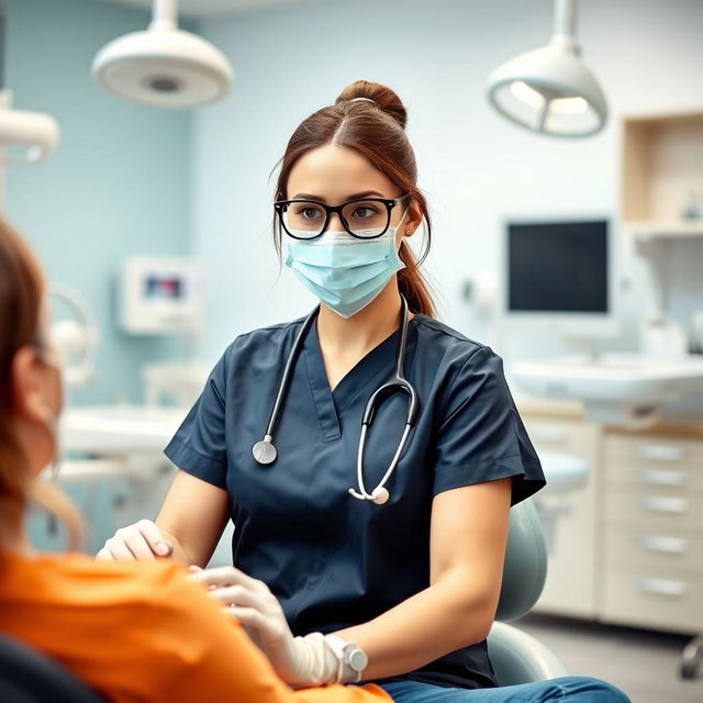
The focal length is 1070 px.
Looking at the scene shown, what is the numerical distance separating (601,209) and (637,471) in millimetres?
1043

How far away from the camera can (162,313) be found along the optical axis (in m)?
4.39

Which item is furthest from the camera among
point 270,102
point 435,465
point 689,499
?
point 270,102

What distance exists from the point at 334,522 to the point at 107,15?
3670mm

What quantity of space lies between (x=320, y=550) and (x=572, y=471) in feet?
5.17

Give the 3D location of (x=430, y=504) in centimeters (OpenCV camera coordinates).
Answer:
(10, 19, 132)

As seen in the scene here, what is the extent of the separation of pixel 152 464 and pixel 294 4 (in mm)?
2114

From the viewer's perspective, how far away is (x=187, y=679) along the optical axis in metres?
0.71

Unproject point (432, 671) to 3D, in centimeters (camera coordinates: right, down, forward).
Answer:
(10, 38, 127)

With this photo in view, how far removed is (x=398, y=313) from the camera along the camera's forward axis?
1.48m

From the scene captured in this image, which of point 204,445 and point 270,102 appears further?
point 270,102

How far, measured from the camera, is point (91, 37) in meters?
4.38

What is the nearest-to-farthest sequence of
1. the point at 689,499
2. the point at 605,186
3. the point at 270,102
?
the point at 689,499, the point at 605,186, the point at 270,102

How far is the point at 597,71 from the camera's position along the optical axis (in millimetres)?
3855

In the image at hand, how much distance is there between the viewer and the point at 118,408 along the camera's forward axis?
4113 mm

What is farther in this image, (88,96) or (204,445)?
(88,96)

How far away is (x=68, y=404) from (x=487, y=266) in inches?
66.2

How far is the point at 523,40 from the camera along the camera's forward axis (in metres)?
3.99

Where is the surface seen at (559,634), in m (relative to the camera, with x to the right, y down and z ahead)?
(0.67, 0.90, 3.41)

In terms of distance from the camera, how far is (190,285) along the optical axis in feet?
14.7

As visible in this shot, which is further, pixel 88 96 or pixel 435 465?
pixel 88 96

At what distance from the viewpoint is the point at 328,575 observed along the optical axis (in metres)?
1.29

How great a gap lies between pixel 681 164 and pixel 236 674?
324 cm
